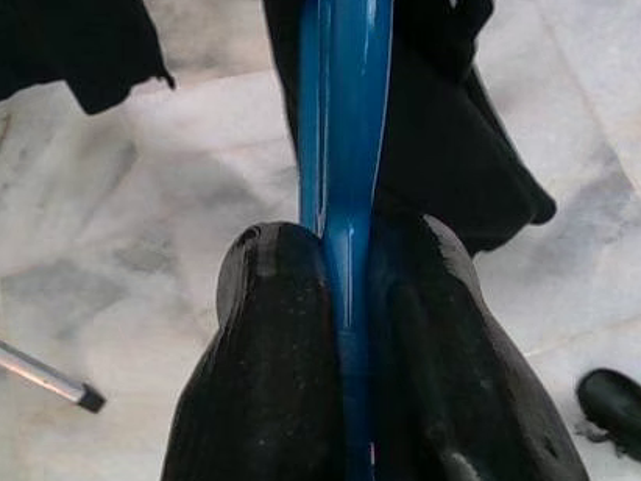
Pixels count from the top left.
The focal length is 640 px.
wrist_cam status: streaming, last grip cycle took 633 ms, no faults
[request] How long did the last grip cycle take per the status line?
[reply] 633 ms
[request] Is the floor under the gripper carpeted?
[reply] No, it's marble-look tile.
[request] the depth at the surface at <527, 14>? Round it.
[reply] roughly 0.94 meters
[request] The pale marble-tiled floor at pixel <13, 292>: less than 0.39 meters from camera? Return a boolean.
[reply] false
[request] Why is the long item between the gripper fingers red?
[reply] It isn't red, the item between the fingers is blue.
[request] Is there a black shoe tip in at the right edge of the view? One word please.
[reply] Yes
[request] Find the distance between the pale marble-tiled floor at pixel <13, 292> and the surface at <164, 197>. Round it.
[reply] roughly 0.25 meters
[request] What is the distance between the camera and the surface at <292, 325>? Round it.
[reply] roughly 0.07 meters
